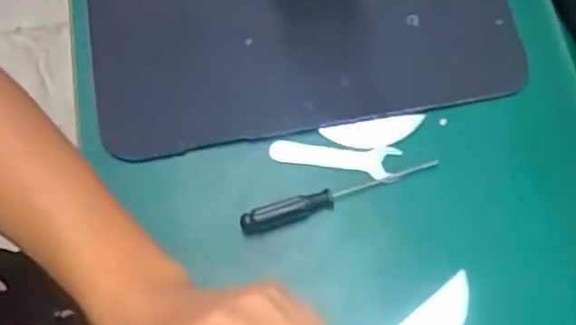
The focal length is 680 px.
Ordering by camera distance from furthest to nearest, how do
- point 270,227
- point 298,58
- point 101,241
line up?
1. point 298,58
2. point 270,227
3. point 101,241

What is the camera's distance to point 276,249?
0.43 meters

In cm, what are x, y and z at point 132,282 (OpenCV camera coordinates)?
(-7.9, 6.1, 35.0)

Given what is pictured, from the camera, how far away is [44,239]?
1.213 ft

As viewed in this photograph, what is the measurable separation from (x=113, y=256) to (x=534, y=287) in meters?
0.26

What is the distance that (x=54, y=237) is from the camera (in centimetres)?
36.6

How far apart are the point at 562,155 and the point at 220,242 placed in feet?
0.76

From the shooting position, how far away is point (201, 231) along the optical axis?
439mm

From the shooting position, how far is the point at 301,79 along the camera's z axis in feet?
1.82

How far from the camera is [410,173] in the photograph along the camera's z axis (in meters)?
0.44

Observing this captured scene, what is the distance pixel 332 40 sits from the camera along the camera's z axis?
528 mm

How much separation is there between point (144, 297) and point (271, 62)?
267mm

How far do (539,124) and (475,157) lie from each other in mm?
50

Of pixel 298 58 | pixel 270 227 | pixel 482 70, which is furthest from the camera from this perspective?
pixel 298 58

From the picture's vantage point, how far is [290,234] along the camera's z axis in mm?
436

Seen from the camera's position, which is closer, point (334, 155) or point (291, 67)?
point (334, 155)

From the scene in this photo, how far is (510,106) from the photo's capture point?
1.502 ft

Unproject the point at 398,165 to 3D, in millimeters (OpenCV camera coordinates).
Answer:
(72, 2, 445)

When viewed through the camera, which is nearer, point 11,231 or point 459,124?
point 11,231

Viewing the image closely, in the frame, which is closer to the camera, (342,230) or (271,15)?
(342,230)

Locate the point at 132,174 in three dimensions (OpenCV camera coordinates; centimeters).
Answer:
(-10.0, 0.8, 44.4)

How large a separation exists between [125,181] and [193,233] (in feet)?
0.18

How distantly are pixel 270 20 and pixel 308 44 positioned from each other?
0.04 m
